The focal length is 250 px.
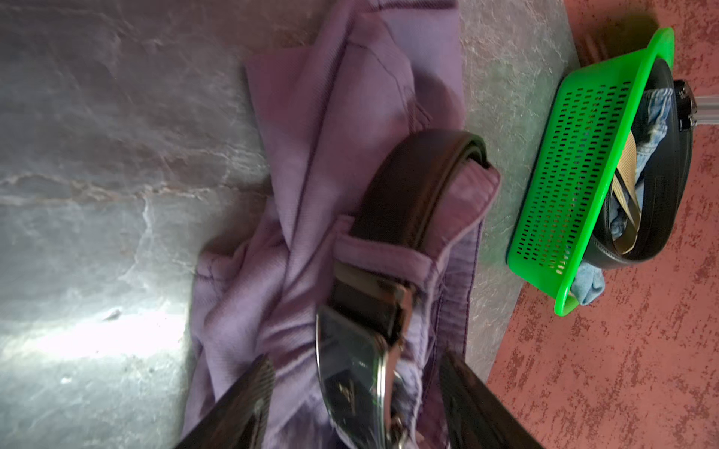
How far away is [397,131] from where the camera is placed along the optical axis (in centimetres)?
13.4

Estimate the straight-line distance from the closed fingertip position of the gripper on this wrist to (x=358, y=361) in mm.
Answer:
7

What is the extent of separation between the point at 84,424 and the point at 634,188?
2.244 feet

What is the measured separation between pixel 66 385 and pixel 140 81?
13.7 cm

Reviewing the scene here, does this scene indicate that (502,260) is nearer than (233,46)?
No

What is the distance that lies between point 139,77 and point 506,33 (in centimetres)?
32.8

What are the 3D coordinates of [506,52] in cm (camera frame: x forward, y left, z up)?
(27.8, -16.6, 17.7)

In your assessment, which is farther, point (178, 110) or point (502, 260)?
point (502, 260)

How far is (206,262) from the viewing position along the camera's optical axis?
0.139 metres

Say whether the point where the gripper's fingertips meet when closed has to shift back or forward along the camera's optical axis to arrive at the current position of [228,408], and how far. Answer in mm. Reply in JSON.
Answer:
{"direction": "back", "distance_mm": 28}

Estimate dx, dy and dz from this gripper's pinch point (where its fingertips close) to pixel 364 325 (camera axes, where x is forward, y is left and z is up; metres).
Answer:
(0.007, -0.003, 0.011)

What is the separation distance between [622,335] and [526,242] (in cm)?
29.5

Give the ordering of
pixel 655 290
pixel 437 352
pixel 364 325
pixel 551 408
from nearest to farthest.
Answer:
1. pixel 364 325
2. pixel 437 352
3. pixel 655 290
4. pixel 551 408

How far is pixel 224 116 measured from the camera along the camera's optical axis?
130 millimetres

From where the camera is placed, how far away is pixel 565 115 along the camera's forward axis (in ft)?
1.221

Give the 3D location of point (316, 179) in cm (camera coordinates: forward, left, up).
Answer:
(12.2, 2.0, 2.0)

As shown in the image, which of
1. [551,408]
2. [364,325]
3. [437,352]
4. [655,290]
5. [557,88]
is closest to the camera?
[364,325]

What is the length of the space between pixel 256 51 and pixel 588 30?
50.9 centimetres

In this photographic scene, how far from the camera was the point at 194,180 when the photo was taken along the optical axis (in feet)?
0.425

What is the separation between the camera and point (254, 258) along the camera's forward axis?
0.130 meters

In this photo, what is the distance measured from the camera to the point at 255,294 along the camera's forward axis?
12.1 centimetres

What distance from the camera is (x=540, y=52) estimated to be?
32.9cm

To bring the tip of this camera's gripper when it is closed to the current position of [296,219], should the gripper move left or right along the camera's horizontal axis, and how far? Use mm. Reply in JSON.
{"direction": "left", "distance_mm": 30}

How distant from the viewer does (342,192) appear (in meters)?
0.124

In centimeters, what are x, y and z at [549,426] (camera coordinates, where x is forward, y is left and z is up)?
(52.7, -40.6, -40.2)

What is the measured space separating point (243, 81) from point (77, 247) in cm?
10.3
